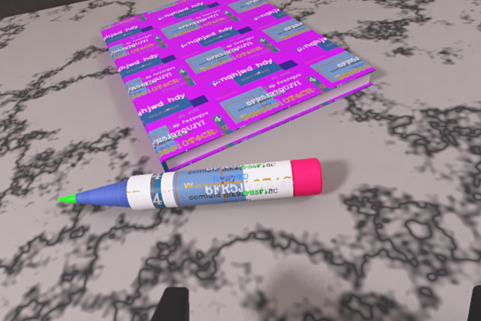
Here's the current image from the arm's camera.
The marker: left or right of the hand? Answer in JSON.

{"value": "left"}

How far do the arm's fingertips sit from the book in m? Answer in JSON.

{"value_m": 0.159}

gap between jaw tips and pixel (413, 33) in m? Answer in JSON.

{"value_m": 0.212}

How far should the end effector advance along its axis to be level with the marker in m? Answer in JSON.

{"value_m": 0.055}

